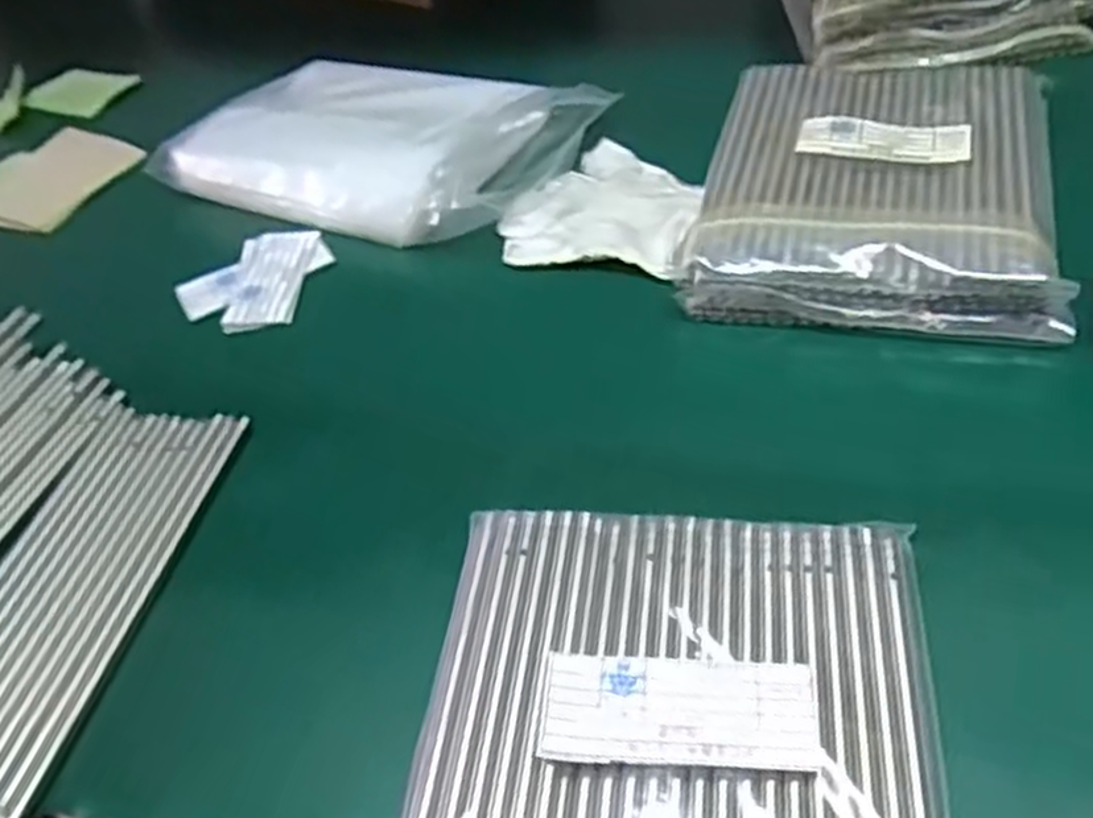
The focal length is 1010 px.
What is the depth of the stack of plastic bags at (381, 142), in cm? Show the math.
Endpoints: (148, 172), (617, 95)
Actual size ≈ 34.0 cm
Apparent size = √((617 - 148)² + (172 - 95)²) = 475 px
Depth = focal length · actual size / apparent size = 1010 · 34.0 / 475 = 72.3 cm
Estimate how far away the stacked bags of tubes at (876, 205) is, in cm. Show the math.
Endpoints: (675, 284), (1078, 284)
Actual size ≈ 23.7 cm
Apparent size = 1078 - 675 = 403 px
Depth = focal length · actual size / apparent size = 1010 · 23.7 / 403 = 59.4 cm
